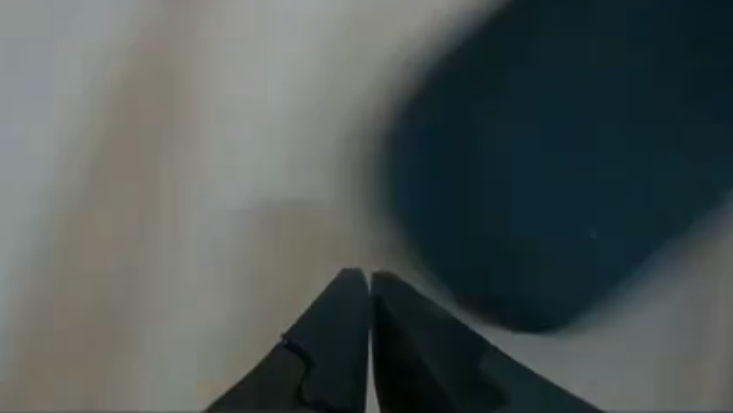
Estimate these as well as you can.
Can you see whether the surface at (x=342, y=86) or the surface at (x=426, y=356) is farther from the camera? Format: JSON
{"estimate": "surface at (x=342, y=86)"}
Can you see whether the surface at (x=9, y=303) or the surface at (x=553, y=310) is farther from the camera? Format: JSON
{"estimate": "surface at (x=553, y=310)"}
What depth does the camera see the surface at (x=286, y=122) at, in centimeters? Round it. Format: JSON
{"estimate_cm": 16}
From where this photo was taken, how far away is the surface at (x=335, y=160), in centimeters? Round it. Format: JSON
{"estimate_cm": 16}
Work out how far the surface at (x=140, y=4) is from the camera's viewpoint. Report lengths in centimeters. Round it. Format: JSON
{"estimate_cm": 15}
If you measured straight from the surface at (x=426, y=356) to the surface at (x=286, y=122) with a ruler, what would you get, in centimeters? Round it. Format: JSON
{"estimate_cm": 10}
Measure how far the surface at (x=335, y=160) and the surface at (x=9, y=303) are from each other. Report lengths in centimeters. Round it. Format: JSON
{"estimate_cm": 9}
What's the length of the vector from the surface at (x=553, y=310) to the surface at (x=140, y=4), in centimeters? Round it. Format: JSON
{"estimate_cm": 14}
